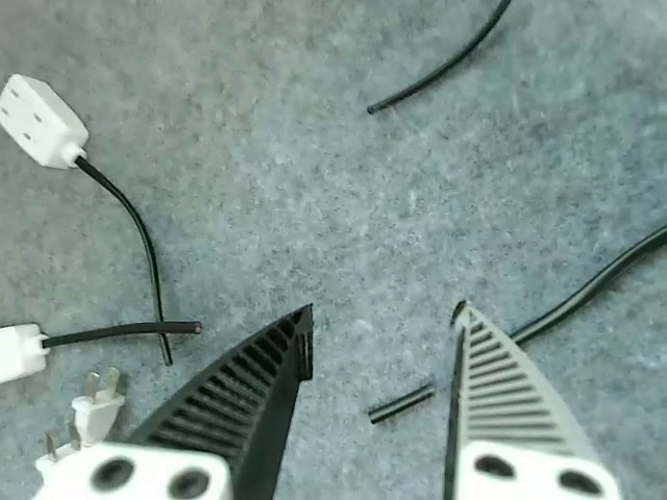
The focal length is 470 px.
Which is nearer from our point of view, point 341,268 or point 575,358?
point 575,358

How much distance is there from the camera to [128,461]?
0.074m

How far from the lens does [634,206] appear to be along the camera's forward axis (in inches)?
6.36

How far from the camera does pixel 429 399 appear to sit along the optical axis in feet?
0.610

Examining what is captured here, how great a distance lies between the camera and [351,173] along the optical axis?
20.0cm

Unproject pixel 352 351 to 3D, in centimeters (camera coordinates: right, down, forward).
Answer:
(0.8, 4.3, 19.8)

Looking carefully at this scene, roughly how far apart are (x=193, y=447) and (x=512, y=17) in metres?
0.180

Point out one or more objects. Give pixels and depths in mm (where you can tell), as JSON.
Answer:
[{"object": "white connector", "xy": [16, 351], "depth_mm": 252}, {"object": "loose two-prong plug", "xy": [90, 416], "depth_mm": 228}, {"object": "short black cable offcut", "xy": [401, 402]}, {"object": "outlet socket", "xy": [39, 119], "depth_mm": 245}]

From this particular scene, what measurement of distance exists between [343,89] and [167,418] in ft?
0.514

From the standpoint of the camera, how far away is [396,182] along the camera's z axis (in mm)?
192

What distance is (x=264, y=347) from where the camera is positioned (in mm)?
113

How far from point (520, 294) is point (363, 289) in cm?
6.1

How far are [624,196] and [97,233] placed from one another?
0.244m

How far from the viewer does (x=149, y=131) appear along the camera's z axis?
24.1cm

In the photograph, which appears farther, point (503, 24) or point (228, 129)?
point (228, 129)

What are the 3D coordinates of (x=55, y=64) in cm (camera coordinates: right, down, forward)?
(-15.7, -10.6, 26.8)

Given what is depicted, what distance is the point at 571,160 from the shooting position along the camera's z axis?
0.554 ft
